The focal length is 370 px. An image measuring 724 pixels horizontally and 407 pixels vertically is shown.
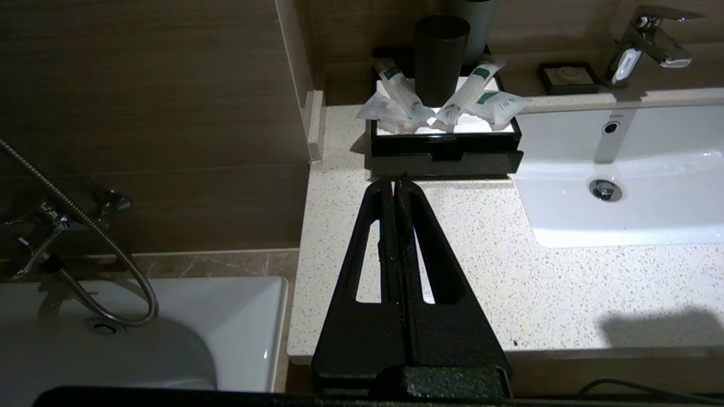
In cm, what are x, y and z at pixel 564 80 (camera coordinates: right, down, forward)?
(37.6, -23.3, 66.9)

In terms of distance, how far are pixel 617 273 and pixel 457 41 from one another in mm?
354

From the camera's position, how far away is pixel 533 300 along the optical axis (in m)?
0.431

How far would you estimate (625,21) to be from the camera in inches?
25.45

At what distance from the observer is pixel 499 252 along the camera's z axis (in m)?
0.475

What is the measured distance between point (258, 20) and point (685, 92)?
2.423ft

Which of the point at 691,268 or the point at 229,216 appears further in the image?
the point at 229,216

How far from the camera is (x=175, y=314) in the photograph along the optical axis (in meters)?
0.696

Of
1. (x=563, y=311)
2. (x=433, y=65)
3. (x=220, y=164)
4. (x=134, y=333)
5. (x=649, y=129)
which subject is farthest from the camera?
(x=134, y=333)

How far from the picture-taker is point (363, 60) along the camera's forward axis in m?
0.723

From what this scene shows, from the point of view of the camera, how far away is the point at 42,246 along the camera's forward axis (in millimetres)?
599

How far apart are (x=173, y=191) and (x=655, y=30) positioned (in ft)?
2.796

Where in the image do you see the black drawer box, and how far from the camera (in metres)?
[443, 155], 0.529 metres

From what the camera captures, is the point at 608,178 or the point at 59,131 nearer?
the point at 59,131

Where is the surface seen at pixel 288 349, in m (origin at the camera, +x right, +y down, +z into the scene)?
(-0.081, 0.160, 0.409)

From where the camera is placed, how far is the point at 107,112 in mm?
526

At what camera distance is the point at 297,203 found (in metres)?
0.685

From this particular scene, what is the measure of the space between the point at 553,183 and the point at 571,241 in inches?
5.54

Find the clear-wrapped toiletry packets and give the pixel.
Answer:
(446,108)
